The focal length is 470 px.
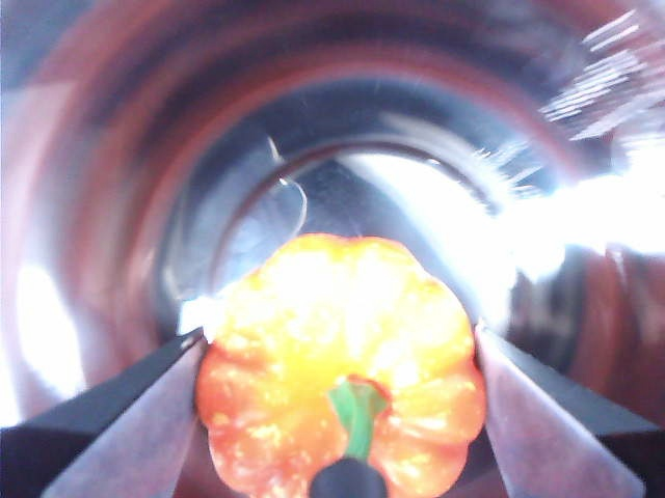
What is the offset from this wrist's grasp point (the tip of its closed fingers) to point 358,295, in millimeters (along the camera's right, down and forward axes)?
(5, -13, -10)

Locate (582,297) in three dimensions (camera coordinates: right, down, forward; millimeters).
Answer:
(93, 19, 181)

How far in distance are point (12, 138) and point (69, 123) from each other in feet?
0.059

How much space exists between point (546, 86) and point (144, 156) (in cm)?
13.8

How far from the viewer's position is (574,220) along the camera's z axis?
0.180m

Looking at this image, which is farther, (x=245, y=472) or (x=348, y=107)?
(x=348, y=107)

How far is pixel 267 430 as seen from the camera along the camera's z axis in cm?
11.9

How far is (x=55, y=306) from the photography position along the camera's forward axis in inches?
5.78

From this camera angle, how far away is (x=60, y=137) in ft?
0.444

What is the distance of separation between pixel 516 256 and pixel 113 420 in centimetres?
16.2

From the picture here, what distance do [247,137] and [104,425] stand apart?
0.122 metres

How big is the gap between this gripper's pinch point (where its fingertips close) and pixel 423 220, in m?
0.086

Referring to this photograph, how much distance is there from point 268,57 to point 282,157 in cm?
4.3

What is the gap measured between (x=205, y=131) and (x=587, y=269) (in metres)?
0.152

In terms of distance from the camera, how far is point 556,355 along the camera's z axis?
186 millimetres

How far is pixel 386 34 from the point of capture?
0.157 m

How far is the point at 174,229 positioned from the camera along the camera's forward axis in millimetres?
181

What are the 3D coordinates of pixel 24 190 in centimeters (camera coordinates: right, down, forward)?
(-8.7, -1.6, 13.0)

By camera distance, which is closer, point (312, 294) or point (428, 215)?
point (312, 294)

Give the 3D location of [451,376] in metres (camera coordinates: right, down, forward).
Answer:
(0.029, 0.034, 0.124)

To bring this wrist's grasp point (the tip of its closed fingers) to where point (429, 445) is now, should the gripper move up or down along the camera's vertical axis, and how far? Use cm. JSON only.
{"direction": "down", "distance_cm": 2.6}

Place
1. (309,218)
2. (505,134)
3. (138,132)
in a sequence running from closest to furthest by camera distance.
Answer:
(138,132) < (505,134) < (309,218)

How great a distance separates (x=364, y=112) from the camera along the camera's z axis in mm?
185

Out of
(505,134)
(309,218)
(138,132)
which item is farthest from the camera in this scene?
(309,218)

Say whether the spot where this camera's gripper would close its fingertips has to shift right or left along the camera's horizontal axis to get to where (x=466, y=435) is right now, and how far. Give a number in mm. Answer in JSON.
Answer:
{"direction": "right", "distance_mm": 32}

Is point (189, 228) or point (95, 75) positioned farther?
point (189, 228)

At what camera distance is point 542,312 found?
0.191 meters
